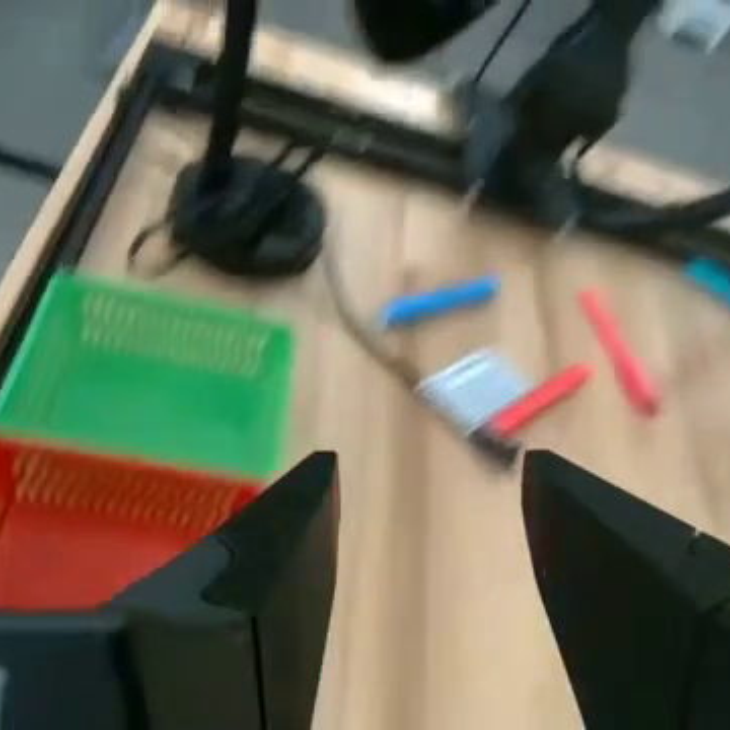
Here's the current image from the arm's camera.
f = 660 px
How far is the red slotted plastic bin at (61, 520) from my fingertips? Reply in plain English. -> Straight-line range from the fingertips to the red slotted plastic bin: 32.9 centimetres.
